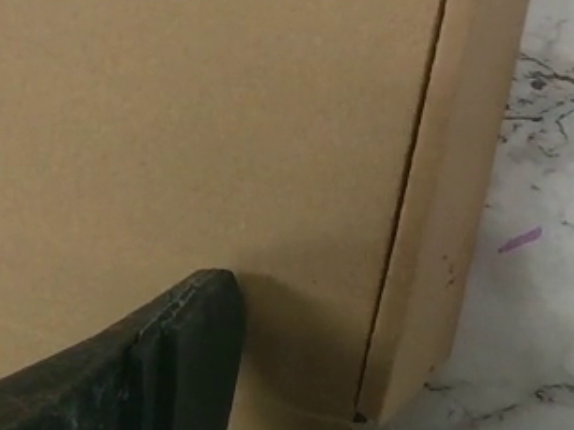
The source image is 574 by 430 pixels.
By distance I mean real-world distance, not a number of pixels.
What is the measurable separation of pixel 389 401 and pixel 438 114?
0.05 meters

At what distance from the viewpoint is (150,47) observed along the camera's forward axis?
0.16m

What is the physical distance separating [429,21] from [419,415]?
0.11m

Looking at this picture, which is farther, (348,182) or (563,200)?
(563,200)

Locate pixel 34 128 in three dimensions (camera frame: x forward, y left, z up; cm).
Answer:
(17.2, 4.9, 1.7)

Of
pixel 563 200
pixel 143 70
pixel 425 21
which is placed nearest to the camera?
pixel 425 21

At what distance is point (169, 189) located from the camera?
162 millimetres

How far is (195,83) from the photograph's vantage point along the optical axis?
158mm

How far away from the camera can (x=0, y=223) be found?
0.580ft

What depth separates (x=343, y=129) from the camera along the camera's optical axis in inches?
5.81

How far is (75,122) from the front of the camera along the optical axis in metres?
0.17

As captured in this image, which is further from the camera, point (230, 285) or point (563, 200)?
point (563, 200)

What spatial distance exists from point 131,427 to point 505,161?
0.409 feet

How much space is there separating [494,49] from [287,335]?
0.233 feet

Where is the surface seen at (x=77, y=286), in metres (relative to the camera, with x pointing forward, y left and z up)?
(0.171, 0.040, -0.014)

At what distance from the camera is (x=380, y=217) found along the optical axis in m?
0.15

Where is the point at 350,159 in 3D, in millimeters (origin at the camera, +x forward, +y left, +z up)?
(147, -12, 10)

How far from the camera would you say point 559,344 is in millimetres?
193

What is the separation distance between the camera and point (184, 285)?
0.14 meters

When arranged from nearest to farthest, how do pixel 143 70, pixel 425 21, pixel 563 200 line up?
pixel 425 21 → pixel 143 70 → pixel 563 200

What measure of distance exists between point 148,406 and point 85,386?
0.043ft

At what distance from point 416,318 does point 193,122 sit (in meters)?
0.06

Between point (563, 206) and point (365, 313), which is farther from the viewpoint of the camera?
point (563, 206)
